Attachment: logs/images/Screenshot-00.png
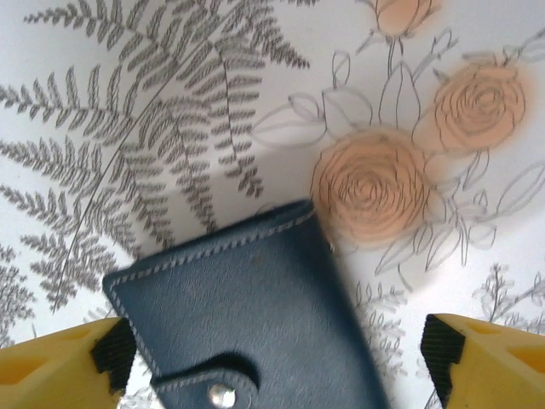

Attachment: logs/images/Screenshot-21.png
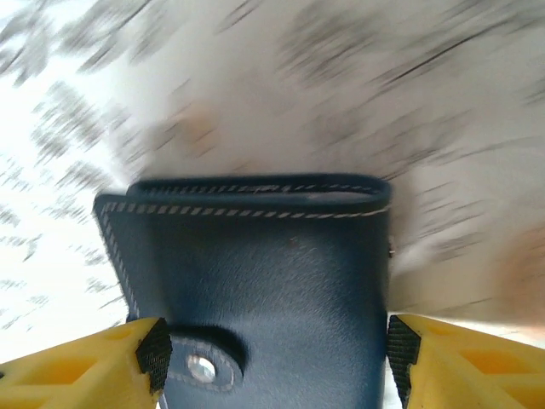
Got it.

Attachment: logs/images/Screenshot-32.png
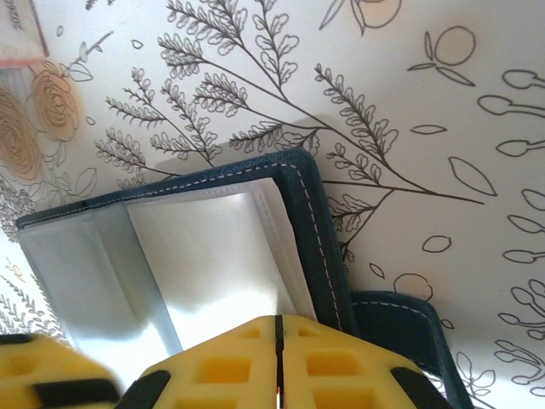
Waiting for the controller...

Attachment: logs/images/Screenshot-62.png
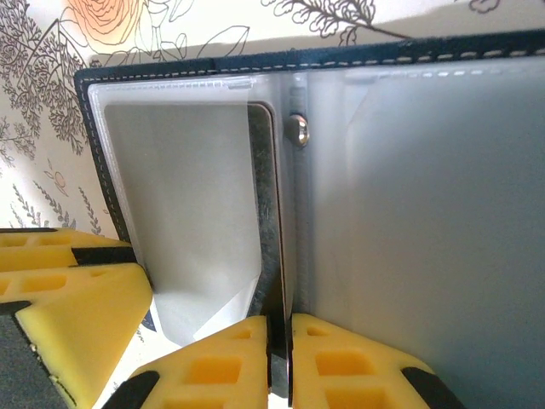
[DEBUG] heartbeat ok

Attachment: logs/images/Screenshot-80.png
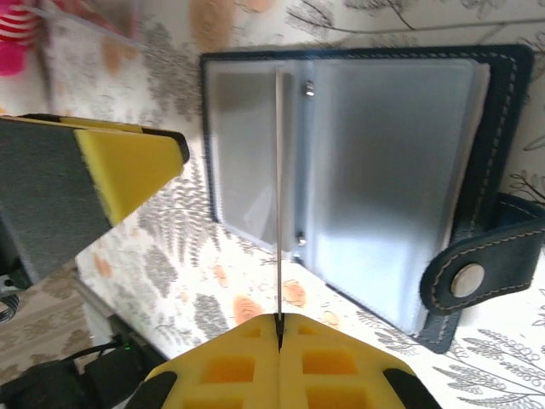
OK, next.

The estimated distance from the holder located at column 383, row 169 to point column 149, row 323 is 14.5 in.
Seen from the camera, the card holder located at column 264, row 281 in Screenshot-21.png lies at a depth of 3.4 in.
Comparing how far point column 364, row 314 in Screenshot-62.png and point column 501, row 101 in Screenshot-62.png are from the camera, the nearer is point column 501, row 101 in Screenshot-62.png.
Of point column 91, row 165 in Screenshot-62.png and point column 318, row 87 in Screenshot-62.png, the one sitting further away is point column 91, row 165 in Screenshot-62.png.
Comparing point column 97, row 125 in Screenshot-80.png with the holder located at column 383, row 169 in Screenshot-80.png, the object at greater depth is point column 97, row 125 in Screenshot-80.png.
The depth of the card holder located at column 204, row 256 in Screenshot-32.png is 4.2 in.
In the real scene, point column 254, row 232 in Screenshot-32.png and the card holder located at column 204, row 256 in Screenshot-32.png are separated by 0.9 in, point to point.
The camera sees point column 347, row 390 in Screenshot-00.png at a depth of 4.6 in.
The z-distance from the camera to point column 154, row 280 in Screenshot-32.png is 5.0 in.
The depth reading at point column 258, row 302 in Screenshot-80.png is 8.6 in.
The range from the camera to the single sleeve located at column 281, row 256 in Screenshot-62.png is 3.2 in.
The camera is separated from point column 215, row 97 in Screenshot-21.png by 3.4 in.
